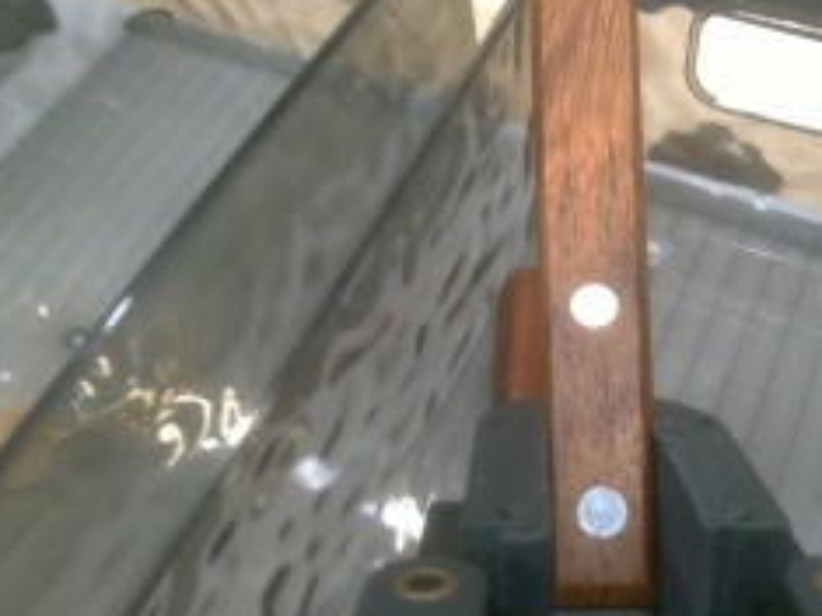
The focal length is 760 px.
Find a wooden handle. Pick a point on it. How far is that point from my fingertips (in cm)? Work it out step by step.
Where the fingertips would meet: at (587, 454), depth ≈ 11.2 cm
Wooden handle: at (592, 222), depth ≈ 9.0 cm
Forward = object depth - fingertip depth = 9.0 - 11.2 = -2.2 cm
Right of the fingertips ≈ -0.1 cm
Down from the fingertips ≈ -2.9 cm
Distance = √(forward² + right² + down²) = √((-2.2)² + (-0.1)² + (-2.9)²) = 3.6 cm
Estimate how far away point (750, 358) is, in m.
0.21
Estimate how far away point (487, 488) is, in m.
0.08
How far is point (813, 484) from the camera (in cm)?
19.5
